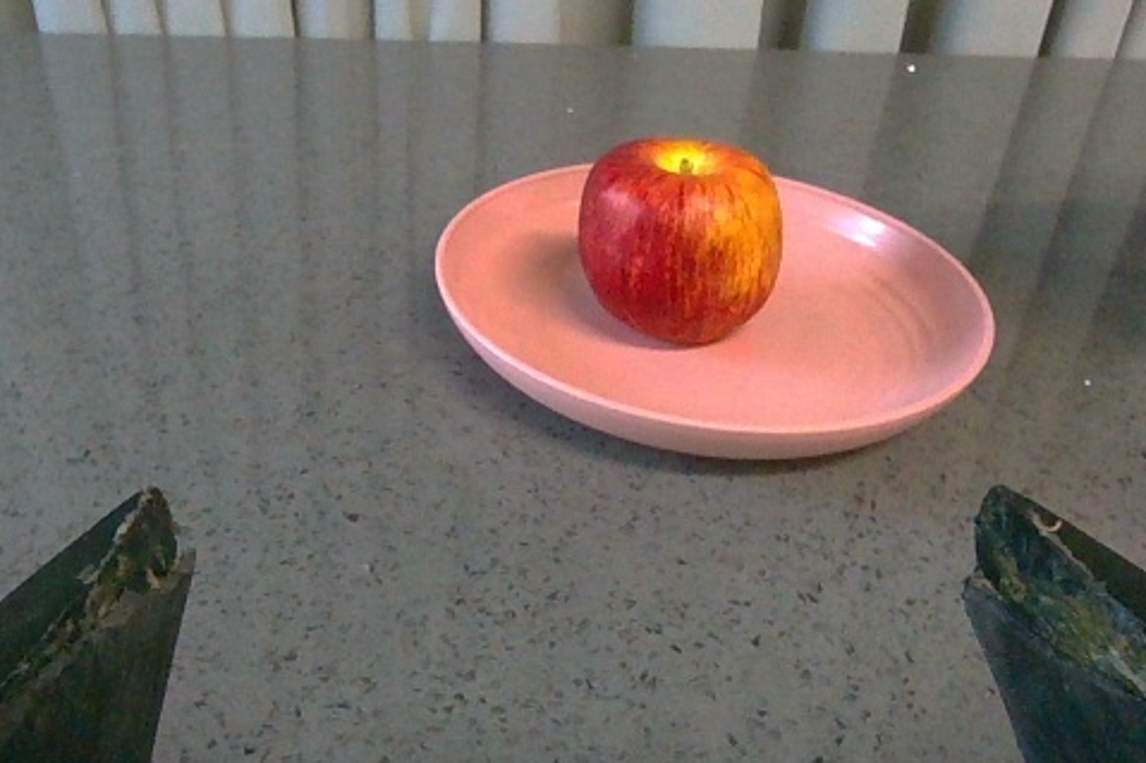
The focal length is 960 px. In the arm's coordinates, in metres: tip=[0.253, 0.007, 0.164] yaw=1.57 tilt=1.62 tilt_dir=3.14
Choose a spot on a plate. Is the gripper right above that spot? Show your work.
Plate: at (869, 362)
Where the gripper would land: below the picture
Gap right in the picture ~ 0.134 m
Gap up in the picture ~ 0.203 m
Picture right, in the arm's axes = (cos(yaw), sin(yaw)) = (cos(1.57), sin(1.57)) = (0.001, 1.000)
Picture up, in the arm's axes = (-sin(yaw), cos(yaw)) = (-1.000, 0.001)
Move = gap right * picture right + gap up * picture up = 0.134 * (0.001, 1.000) + 0.203 * (-1.000, 0.001) = (-0.203, 0.134) m
New position = tip + move = (0.253, 0.007) + (-0.203, 0.134) = (0.050, 0.141) m
Distance to move = sqrt((-0.203)**2 + 0.134**2) = 0.243 m
Lined up (within 0.02 m)? 0.243 >= 0.02, so no
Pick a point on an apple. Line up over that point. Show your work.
Apple: at (683, 242)
Where the gripper would land: below the picture
Gap right in the picture ~ 0.062 m
Gap up in the picture ~ 0.202 m
Picture right, in the arm's axes = (cos(yaw), sin(yaw)) = (cos(1.57), sin(1.57)) = (0.001, 1.000)
Picture up, in the arm's axes = (-sin(yaw), cos(yaw)) = (-1.000, 0.001)
Move = gap right * picture right + gap up * picture up = 0.062 * (0.001, 1.000) + 0.202 * (-1.000, 0.001) = (-0.202, 0.062) m
New position = tip + move = (0.253, 0.007) + (-0.202, 0.062) = (0.051, 0.069) m
Distance to move = sqrt((-0.202)**2 + 0.062**2) = 0.211 m
Already lined up (within 0.02 m)? 0.211 >= 0.02, so no
